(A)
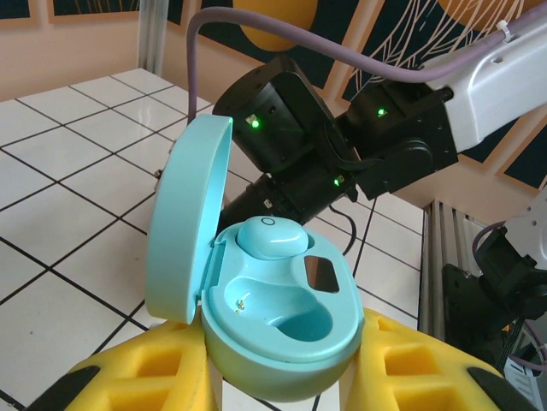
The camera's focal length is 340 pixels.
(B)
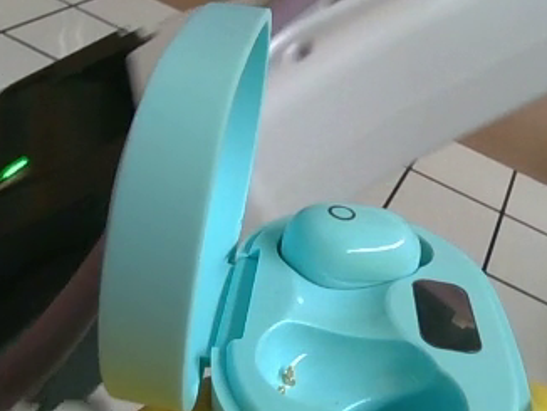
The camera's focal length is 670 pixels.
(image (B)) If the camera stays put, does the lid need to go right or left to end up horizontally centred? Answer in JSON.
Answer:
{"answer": "right"}
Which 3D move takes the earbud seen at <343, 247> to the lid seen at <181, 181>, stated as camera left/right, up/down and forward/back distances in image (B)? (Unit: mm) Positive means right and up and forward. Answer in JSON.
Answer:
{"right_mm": -16, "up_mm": 9, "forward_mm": -26}
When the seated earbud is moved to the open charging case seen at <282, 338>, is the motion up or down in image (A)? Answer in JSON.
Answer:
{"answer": "down"}
